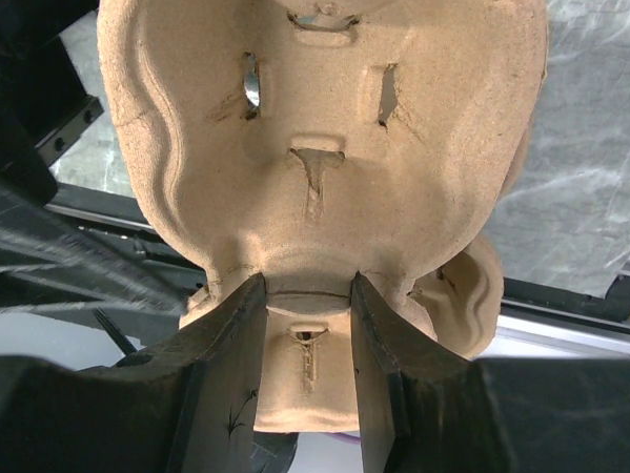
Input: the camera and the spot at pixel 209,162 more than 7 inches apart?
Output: No.
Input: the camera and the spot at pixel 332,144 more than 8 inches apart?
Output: No.
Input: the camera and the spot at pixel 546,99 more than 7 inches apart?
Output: Yes.
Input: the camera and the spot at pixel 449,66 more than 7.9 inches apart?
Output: No.
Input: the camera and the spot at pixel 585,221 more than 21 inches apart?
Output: No.
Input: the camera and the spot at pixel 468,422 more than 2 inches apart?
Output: No.
